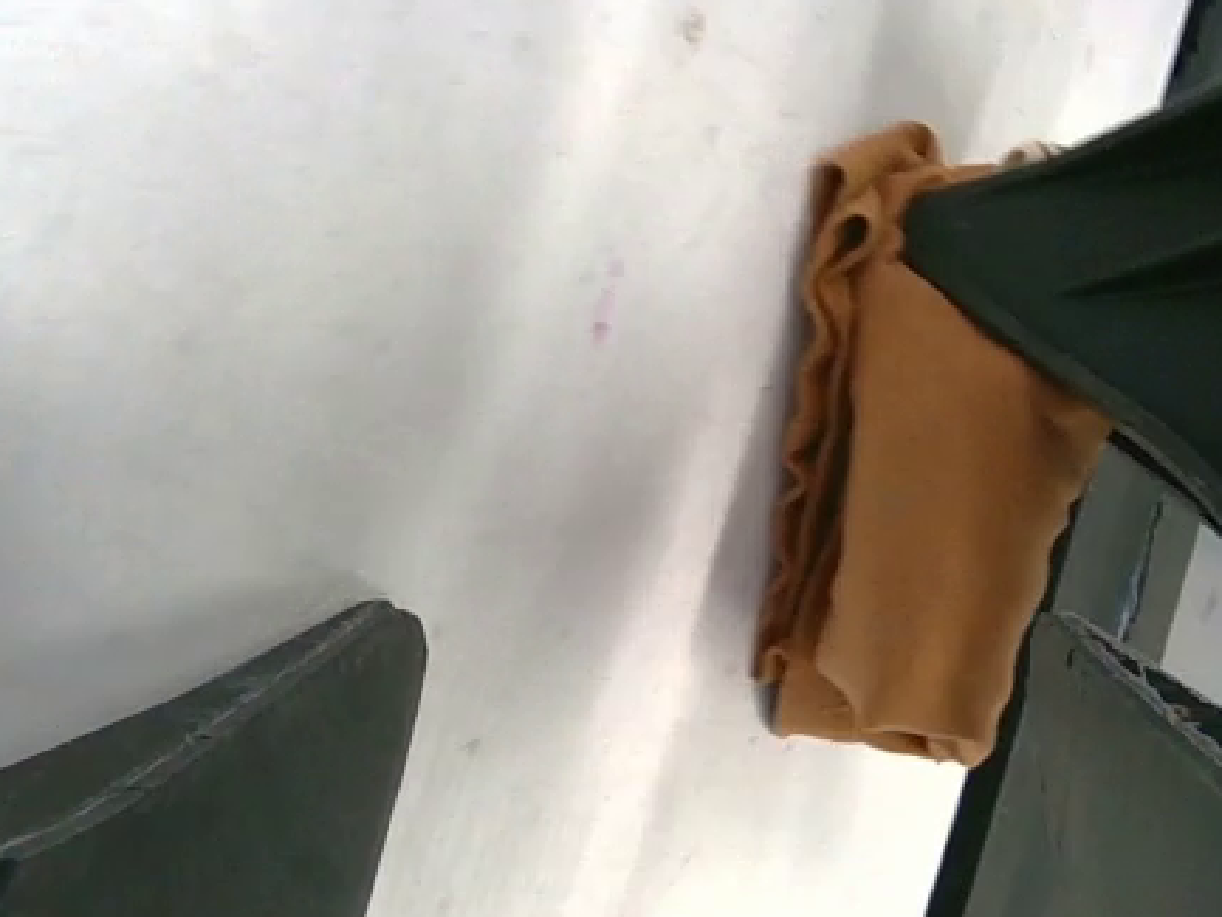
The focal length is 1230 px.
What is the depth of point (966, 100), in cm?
24.3
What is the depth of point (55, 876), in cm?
7.5
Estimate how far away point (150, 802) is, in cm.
8.7
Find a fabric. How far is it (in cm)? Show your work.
Pixel: (938, 438)
Edge pixels: (789, 425), (1092, 462)
Span in the image = √((1092 − 789)² + (462 − 425)²) = 305 px
True span ≈ 5.2 cm
Distance = focal length × true span ÷ span in the image = 1230 × 5.2 ÷ 305 = 21.0 cm
